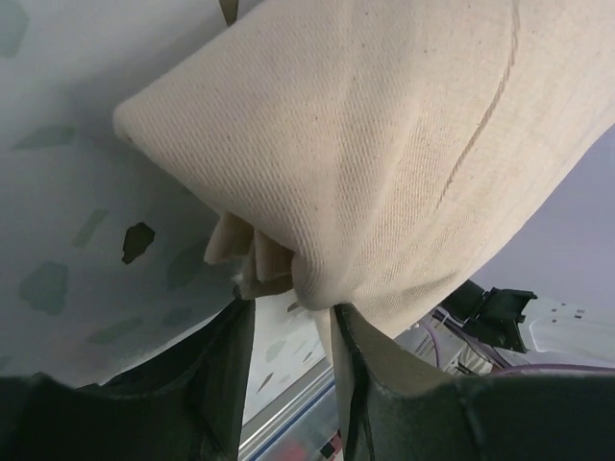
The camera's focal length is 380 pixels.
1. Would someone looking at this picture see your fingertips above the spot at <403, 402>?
yep
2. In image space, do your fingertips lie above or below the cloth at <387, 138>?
below
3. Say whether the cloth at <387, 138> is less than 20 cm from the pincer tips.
yep
